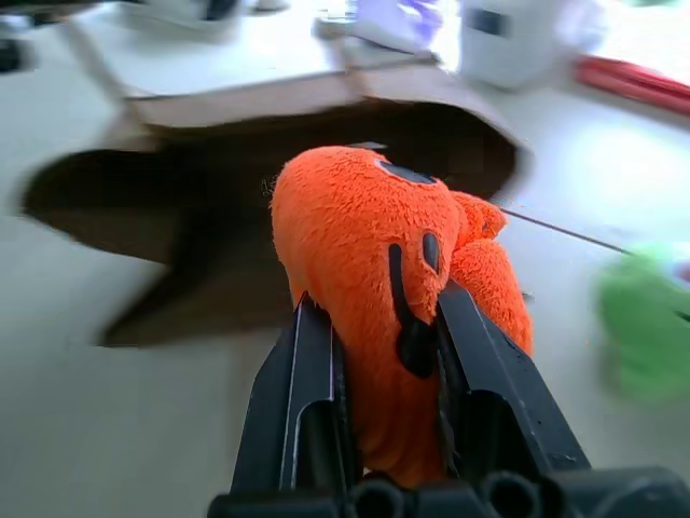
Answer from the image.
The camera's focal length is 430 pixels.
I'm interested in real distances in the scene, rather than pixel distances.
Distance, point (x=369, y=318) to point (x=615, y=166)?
0.34 m
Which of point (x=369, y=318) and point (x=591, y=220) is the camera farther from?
point (x=591, y=220)
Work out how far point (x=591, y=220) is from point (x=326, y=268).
0.27 m
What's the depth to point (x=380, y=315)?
0.07 m
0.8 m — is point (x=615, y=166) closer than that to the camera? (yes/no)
yes
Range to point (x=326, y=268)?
0.08 m
